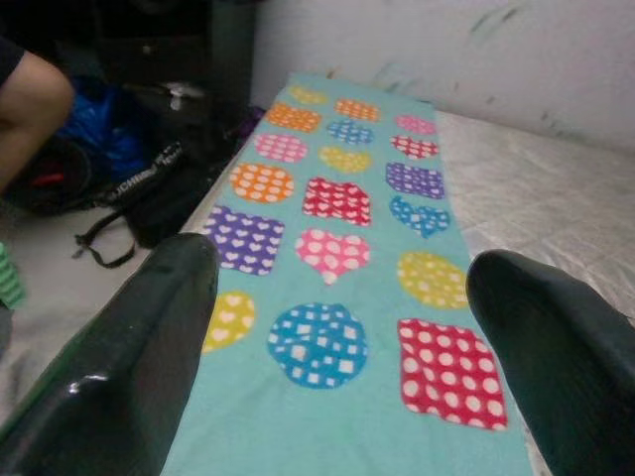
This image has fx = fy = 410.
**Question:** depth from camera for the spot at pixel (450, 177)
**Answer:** Roughly 98.5 cm.

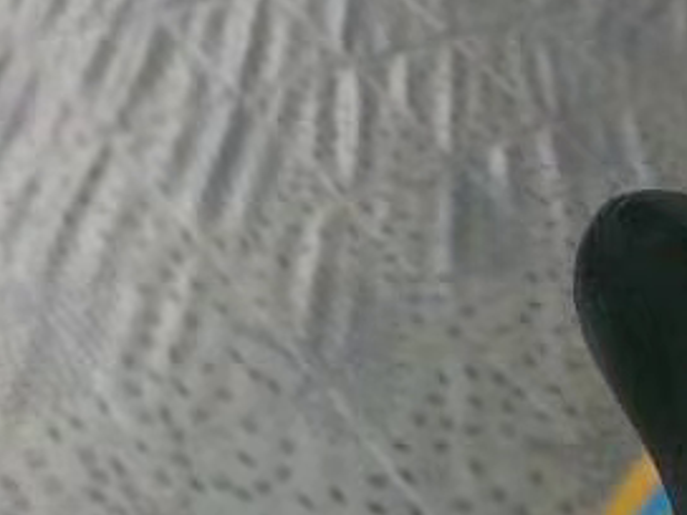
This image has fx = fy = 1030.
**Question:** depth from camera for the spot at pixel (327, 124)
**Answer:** Roughly 67.0 cm.

